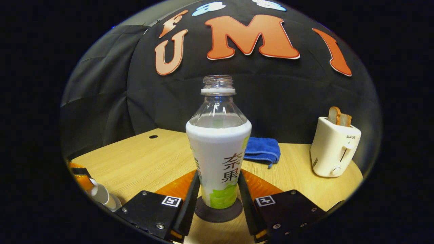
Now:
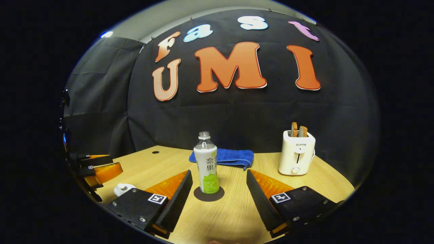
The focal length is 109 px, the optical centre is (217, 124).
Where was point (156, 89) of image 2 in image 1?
[158, 63]
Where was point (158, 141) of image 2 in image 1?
[158, 123]
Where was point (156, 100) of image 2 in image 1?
[157, 75]
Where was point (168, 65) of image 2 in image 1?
[172, 38]
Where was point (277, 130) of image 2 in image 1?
[309, 115]
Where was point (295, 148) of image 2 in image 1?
[344, 141]
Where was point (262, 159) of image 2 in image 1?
[288, 152]
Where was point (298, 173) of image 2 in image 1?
[335, 175]
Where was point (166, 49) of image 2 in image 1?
[171, 25]
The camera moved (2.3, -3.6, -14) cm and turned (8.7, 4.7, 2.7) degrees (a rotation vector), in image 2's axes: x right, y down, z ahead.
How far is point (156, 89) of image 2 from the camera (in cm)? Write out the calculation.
Same point in image 1: (158, 63)
Lens distortion: too large to triangulate
Depth: about 61.7 cm
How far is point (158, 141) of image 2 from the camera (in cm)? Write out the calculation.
Same point in image 1: (158, 123)
Lens distortion: too large to triangulate
Depth: about 71.7 cm
